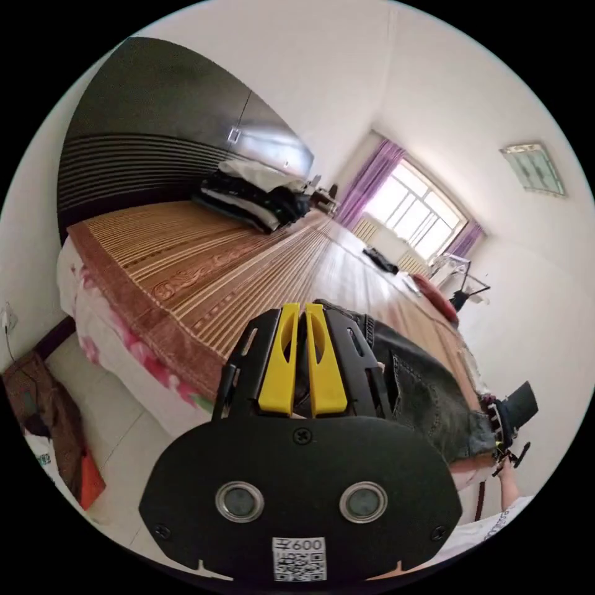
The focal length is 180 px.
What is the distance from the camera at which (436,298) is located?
1.65 m

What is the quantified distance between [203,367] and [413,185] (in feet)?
17.22

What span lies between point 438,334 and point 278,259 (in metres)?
1.31

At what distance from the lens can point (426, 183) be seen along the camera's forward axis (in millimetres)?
3095

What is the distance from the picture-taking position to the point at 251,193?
690 mm

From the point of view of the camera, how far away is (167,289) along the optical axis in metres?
0.31

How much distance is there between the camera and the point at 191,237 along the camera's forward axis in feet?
1.60

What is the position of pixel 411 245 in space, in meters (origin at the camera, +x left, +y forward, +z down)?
(-3.046, 4.044, -1.555)

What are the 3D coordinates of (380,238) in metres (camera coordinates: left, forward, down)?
(-2.173, 4.226, -1.718)

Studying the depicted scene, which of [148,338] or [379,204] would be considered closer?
[148,338]

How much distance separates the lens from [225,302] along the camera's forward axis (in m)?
0.37

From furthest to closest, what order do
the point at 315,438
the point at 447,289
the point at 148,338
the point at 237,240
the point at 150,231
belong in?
the point at 447,289, the point at 237,240, the point at 150,231, the point at 148,338, the point at 315,438

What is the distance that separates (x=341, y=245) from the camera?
51.73 inches

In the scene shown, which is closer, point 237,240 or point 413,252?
point 237,240

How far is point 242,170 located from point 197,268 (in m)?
0.60

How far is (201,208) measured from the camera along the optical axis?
704mm

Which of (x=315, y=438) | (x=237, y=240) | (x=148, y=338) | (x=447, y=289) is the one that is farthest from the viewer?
(x=447, y=289)

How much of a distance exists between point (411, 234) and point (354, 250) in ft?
12.55

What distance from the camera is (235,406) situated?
2.34 inches

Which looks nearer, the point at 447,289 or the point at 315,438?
the point at 315,438

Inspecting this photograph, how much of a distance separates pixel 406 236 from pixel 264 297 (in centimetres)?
493.1

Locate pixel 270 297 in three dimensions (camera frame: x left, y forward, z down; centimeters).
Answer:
(7.9, 46.8, -1.4)

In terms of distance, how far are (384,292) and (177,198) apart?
1.31 meters
